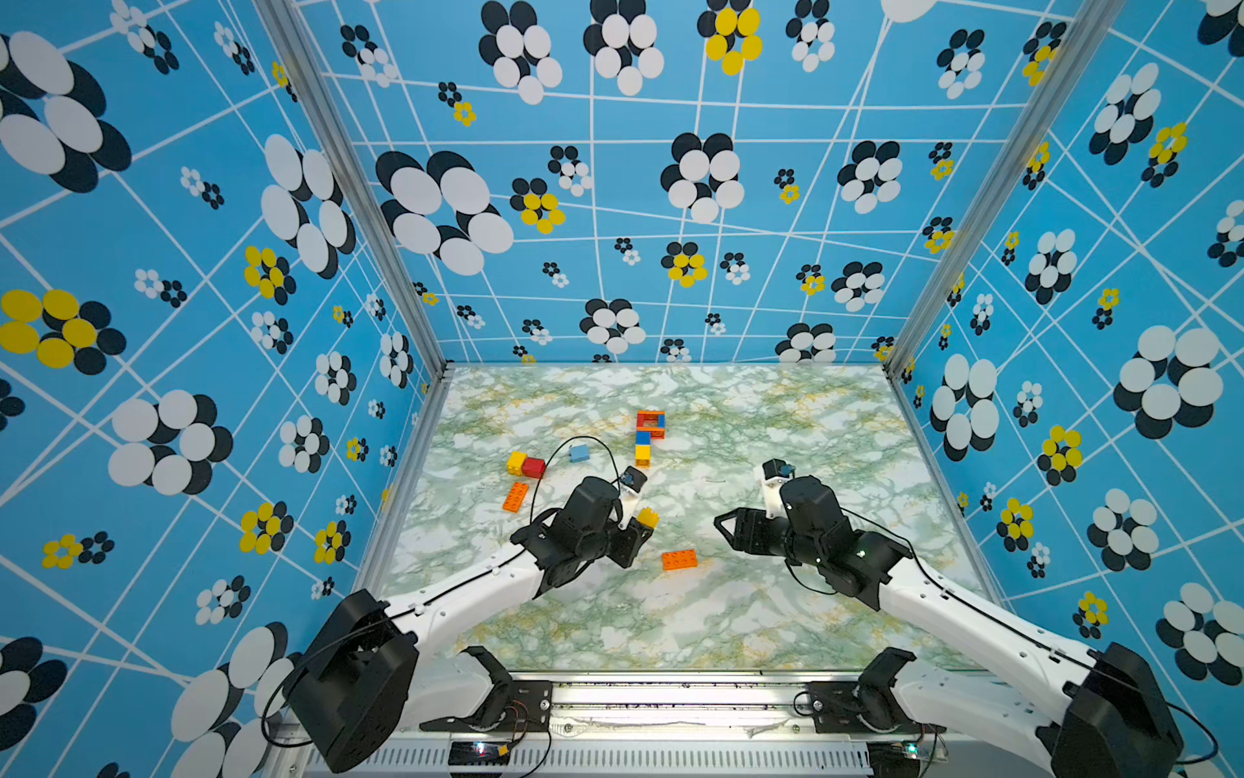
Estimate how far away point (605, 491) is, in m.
0.67
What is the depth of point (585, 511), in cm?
63.9
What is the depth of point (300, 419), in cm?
78.1
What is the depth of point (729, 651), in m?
0.81
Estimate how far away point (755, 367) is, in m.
1.22
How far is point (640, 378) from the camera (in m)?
1.20
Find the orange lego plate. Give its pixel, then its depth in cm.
(652, 421), 109.8 cm
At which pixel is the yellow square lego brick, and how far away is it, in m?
(514, 464), 1.015 m
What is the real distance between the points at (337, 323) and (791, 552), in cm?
86.9
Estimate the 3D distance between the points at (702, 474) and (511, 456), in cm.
41.5
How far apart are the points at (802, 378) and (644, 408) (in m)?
0.41
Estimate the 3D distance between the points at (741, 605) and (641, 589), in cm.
18.1
